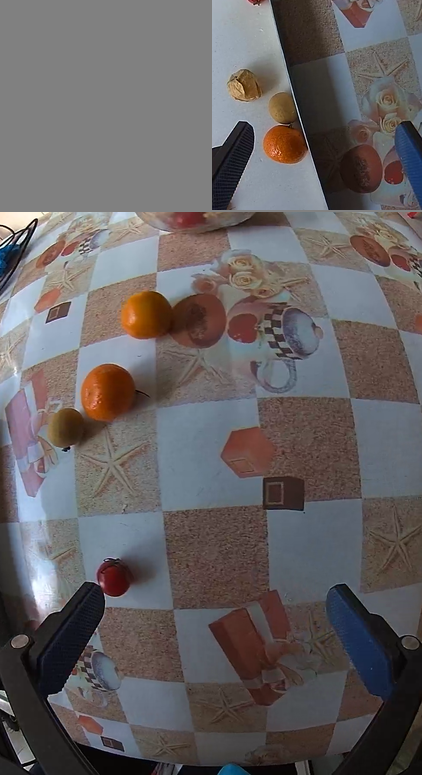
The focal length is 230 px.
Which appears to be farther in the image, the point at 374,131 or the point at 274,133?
the point at 374,131

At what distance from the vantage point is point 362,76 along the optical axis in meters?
0.21

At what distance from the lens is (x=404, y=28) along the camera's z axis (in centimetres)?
20.1

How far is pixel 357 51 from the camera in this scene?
0.21 meters

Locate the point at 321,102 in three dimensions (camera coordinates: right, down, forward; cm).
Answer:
(0.4, -0.2, 21.4)

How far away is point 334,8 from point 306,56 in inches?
2.05

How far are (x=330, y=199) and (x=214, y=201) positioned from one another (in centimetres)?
17.3

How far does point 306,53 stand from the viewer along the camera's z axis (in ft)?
0.69

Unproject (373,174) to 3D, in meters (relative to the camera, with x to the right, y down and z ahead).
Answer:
(0.055, 0.071, 0.219)

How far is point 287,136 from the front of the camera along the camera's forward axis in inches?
7.23

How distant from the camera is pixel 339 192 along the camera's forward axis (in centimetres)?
22.4

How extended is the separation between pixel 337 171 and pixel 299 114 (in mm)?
79

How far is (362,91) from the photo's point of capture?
0.689 ft

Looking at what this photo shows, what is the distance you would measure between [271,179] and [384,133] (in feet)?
0.39

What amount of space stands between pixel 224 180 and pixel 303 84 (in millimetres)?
142

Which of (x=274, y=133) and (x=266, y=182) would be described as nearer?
(x=274, y=133)

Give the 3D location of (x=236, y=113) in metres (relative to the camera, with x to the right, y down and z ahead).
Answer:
(-0.078, 0.010, 0.215)

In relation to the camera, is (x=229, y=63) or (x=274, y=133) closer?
(x=274, y=133)

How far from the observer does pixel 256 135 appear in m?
0.22

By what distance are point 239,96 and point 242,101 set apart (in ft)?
0.08

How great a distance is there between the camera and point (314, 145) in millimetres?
219
